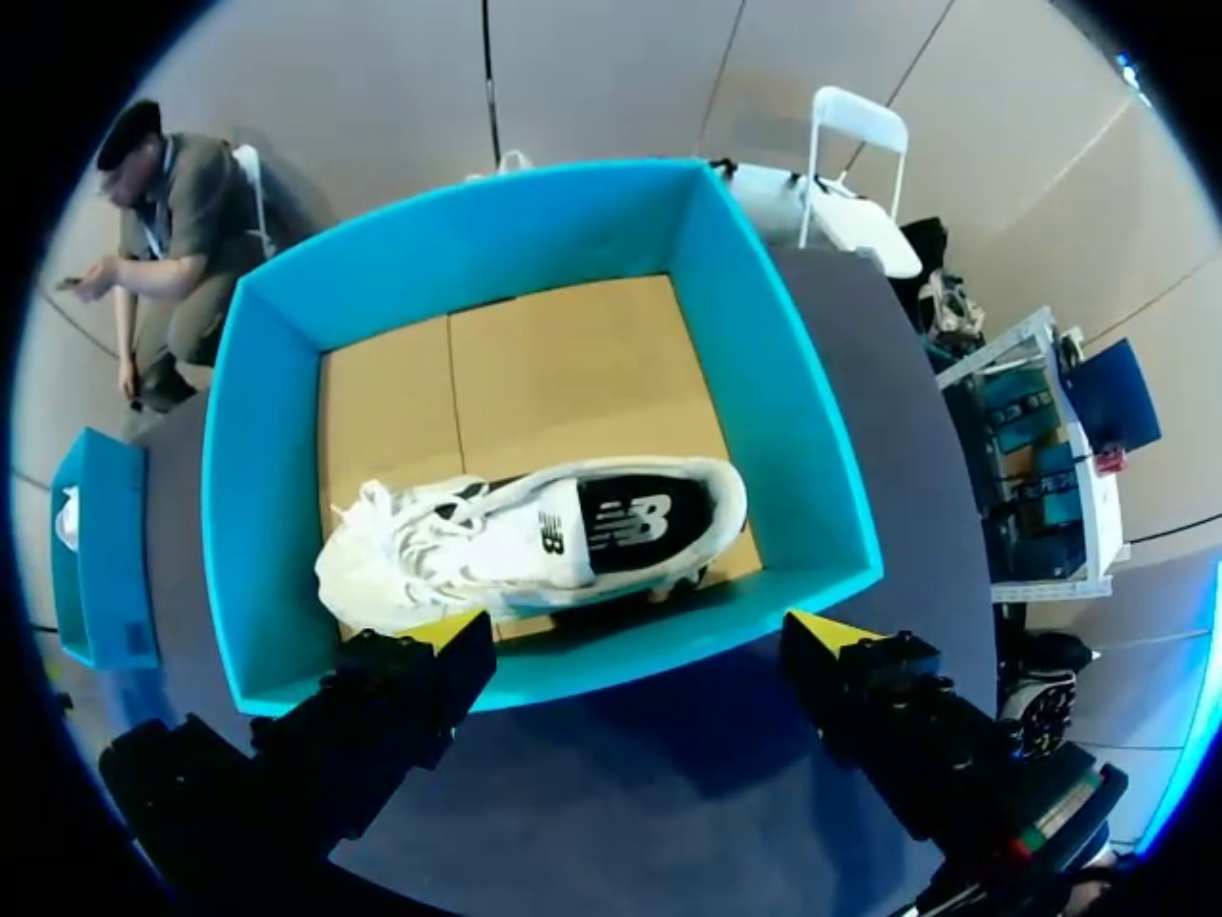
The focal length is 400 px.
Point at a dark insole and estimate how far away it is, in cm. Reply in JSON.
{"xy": [642, 516], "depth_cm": 25.8}
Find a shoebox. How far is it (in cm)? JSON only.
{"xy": [520, 243], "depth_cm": 26.7}
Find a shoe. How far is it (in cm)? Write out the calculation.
Location: (579, 533)
Endpoints: (525, 476), (538, 613)
Size in pixels = √((538 - 525)² + (613 - 476)²) = 138 px
Actual size ≈ 6.9 cm
Depth = focal length × actual size / size in pixels = 400 × 6.9 / 138 = 20.0 cm
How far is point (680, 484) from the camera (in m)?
0.255
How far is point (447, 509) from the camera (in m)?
0.200
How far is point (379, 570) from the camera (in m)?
0.199
